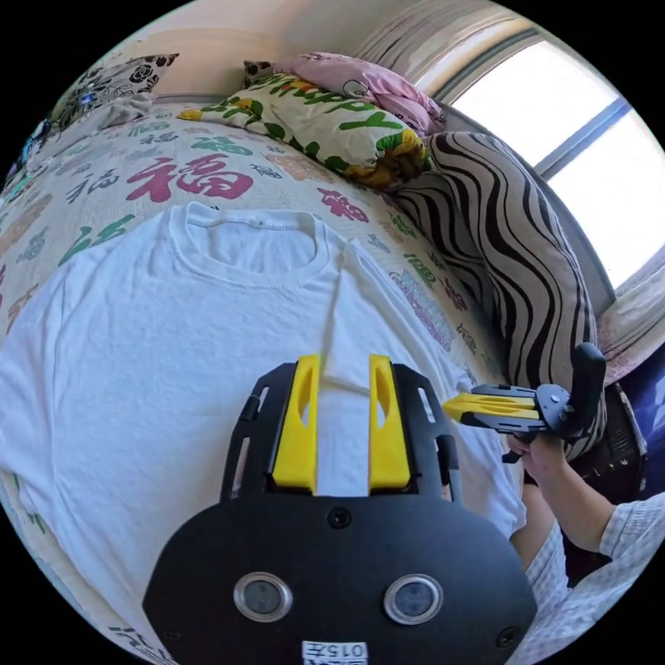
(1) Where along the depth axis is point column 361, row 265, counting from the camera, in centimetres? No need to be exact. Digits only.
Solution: 40
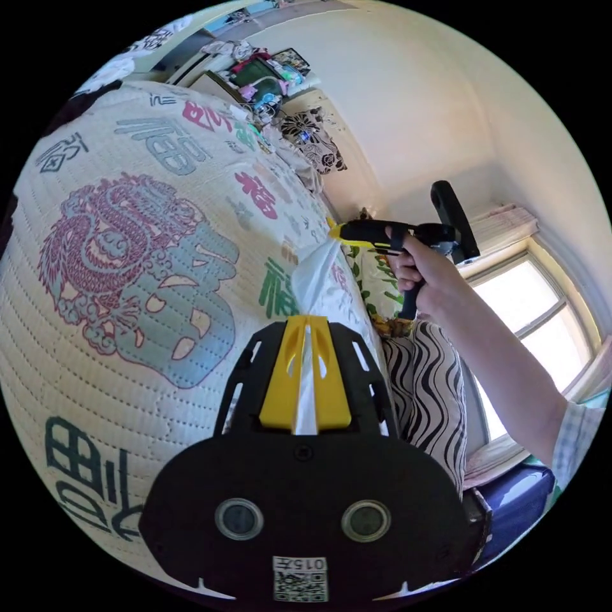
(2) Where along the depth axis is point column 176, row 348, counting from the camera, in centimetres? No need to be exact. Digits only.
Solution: 12
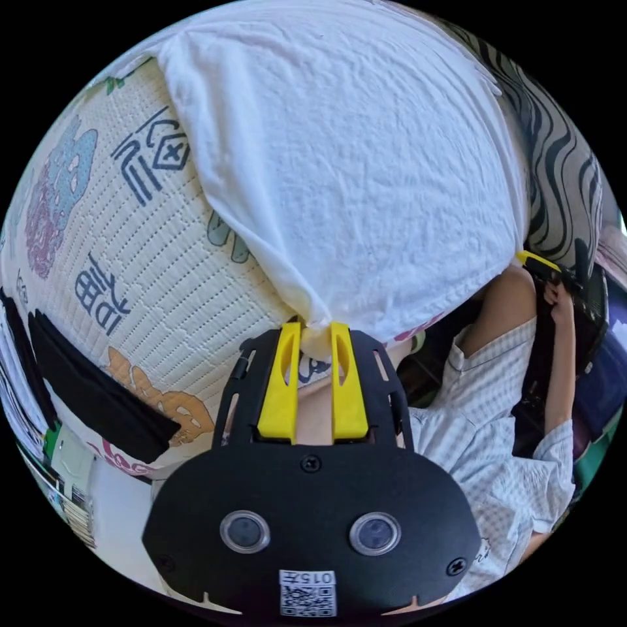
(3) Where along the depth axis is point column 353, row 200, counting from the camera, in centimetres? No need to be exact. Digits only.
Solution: 16
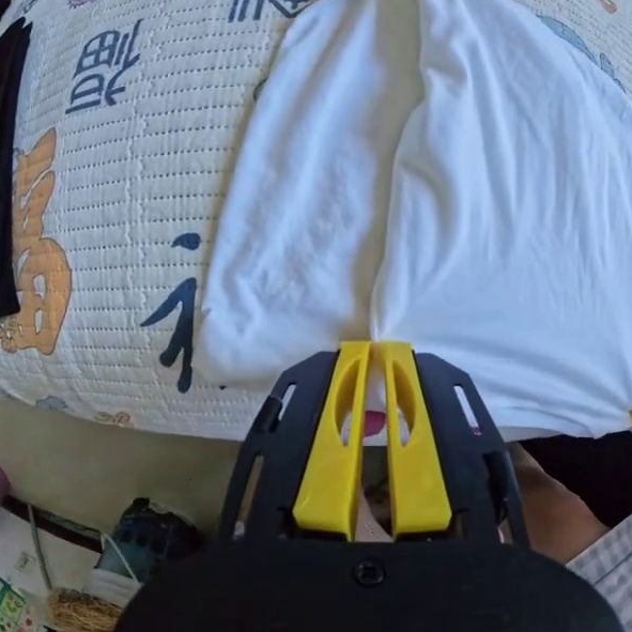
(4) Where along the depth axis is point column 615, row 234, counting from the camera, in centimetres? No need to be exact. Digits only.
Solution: 20
